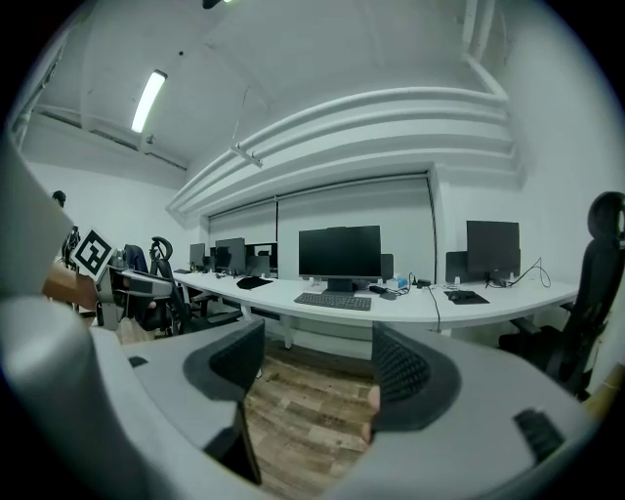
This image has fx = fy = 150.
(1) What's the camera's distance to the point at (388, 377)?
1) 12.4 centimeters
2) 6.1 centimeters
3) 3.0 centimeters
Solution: 2
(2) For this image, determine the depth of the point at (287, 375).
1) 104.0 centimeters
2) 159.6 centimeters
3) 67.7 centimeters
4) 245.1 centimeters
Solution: 1
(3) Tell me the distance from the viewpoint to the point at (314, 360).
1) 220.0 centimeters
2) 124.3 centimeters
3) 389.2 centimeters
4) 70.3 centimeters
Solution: 2
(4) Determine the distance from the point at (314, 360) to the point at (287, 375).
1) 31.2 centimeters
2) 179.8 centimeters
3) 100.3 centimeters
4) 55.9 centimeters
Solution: 1
